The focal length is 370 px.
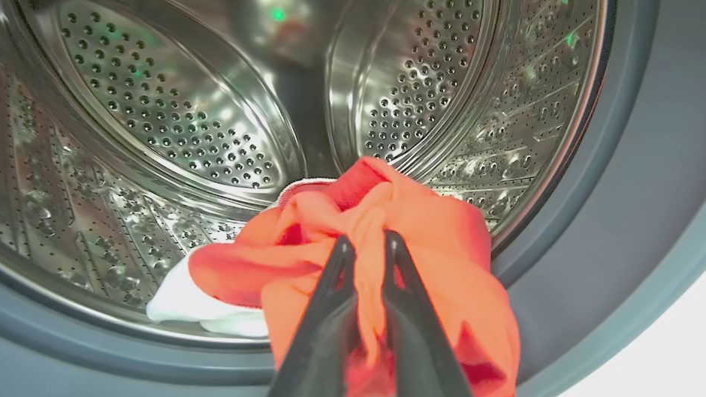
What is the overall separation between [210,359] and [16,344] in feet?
0.30

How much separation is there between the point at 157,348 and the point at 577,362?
21.7cm

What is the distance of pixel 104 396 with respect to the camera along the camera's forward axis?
0.596 ft

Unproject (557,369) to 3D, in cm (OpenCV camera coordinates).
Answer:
(8.1, 6.8, 13.6)

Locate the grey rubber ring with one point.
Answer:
(652, 178)

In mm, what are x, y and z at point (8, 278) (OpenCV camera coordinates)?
(-187, 44, 204)

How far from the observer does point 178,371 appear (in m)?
0.21

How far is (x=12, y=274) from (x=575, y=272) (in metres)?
0.28

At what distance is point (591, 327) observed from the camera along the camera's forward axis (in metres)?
0.13

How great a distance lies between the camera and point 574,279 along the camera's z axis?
133 mm

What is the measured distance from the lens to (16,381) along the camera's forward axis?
6.58 inches

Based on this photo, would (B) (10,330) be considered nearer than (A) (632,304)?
No

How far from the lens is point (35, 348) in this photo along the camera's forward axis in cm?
18.6

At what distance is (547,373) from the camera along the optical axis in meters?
0.14

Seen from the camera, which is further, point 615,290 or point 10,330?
point 10,330

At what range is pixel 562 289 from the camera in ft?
0.45

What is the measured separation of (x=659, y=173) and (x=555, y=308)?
0.06 metres
